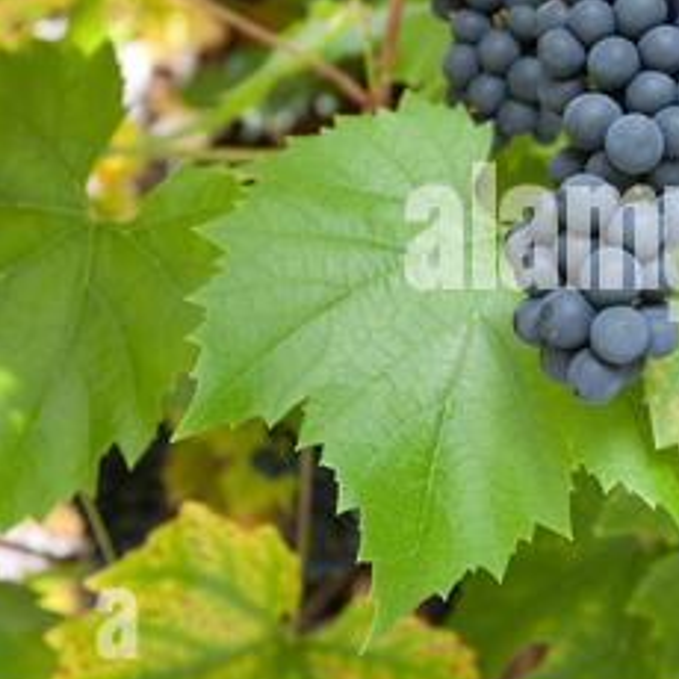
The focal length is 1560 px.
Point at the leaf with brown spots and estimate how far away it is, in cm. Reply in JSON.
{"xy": [240, 624], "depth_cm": 51.1}
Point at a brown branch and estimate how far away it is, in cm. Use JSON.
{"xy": [252, 33], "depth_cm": 50.7}
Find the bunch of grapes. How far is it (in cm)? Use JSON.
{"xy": [639, 48], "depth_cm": 36.3}
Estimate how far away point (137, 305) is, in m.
0.45
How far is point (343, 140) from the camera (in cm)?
40.1
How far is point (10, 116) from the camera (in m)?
0.46
